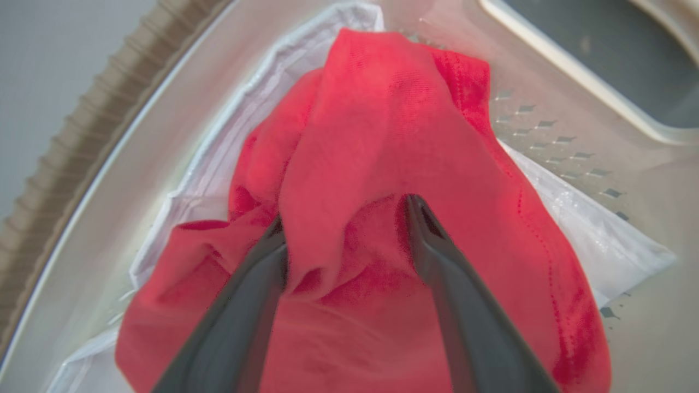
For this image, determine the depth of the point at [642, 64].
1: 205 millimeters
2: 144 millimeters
2
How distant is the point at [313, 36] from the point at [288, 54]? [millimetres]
12 millimeters
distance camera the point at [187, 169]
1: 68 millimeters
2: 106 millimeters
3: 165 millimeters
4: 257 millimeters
2
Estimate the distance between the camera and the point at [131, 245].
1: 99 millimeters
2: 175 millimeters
1
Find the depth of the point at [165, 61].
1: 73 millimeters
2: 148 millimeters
1
